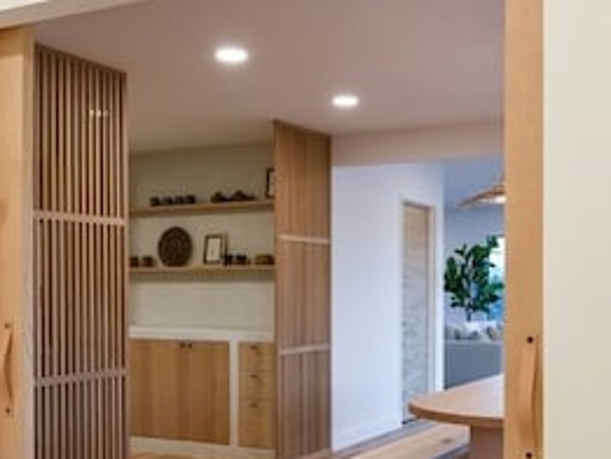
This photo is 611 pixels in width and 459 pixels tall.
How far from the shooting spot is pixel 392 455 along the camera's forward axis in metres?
4.30

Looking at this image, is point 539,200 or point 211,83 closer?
point 539,200

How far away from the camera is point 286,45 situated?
4269 millimetres

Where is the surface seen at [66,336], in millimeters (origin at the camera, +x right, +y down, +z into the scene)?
(-1284, 583, 4623)

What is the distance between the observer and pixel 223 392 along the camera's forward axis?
6493 millimetres

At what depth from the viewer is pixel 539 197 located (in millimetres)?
1836

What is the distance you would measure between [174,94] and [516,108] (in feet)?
12.4

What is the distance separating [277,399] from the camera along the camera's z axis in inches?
243

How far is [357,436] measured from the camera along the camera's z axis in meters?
7.17

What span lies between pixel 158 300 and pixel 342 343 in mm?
1598

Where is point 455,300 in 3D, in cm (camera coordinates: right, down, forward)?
(190, 91, 1063)

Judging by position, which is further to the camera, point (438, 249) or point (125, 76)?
point (438, 249)

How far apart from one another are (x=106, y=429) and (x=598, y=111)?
12.4ft

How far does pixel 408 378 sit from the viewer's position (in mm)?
8297

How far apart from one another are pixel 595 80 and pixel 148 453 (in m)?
5.77

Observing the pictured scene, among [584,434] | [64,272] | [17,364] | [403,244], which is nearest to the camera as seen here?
[584,434]

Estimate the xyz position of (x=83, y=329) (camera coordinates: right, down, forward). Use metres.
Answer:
(-1.23, 0.56, 4.74)

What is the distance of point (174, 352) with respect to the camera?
22.2ft

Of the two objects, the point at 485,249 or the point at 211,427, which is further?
the point at 485,249

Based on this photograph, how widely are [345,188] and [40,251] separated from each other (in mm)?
3109

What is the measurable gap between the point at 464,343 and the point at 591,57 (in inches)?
310

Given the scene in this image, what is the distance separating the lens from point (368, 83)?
16.5 ft

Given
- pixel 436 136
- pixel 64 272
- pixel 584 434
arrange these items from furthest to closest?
pixel 436 136
pixel 64 272
pixel 584 434
